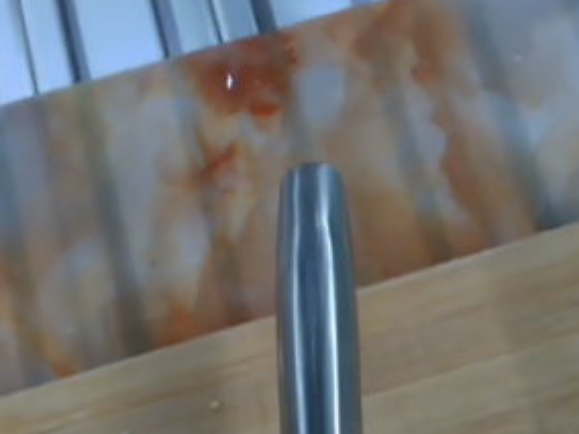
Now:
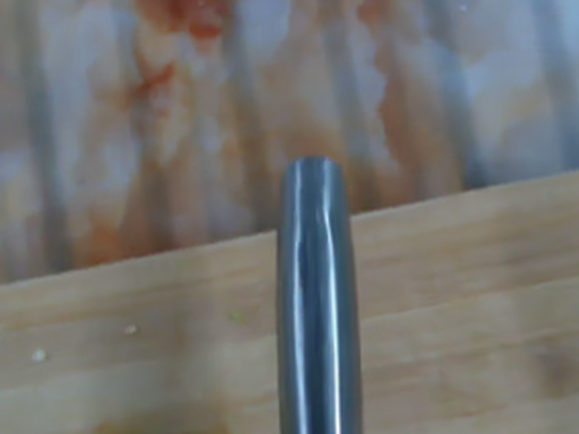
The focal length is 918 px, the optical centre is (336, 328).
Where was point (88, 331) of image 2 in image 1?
[173, 409]
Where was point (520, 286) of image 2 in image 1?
out of view
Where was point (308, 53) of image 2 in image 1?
[366, 119]
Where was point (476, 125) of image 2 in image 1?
[541, 169]
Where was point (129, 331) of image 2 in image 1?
[214, 405]
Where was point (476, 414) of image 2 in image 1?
out of view
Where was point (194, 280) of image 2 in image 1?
[275, 348]
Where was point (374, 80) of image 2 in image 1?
[433, 137]
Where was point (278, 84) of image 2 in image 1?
[338, 151]
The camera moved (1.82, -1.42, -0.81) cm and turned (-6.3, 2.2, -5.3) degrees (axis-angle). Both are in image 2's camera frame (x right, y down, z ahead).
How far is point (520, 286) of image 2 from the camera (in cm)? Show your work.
Match in image 1: out of view, so can't triangulate
Depth ≈ 32.6 cm
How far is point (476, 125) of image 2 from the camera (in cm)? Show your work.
Match in image 1: (541, 169)
Lens distortion: small
Without the rotation = (541, 169) rotated by (6.3, -2.2, 5.3) degrees = (528, 83)
Disparity in x = 528 - 476 = 52 px
Pixels from centre = 528 - 336 = 192 px
Depth = (focal length × move right - pixels from centre × move ahead) / disparity = (918 × 1.82 - 192 × (-0.81)) / 52 = (1670.76 - (-155.52)) / 52 = 1826.28 / 52 = 35.1 cm
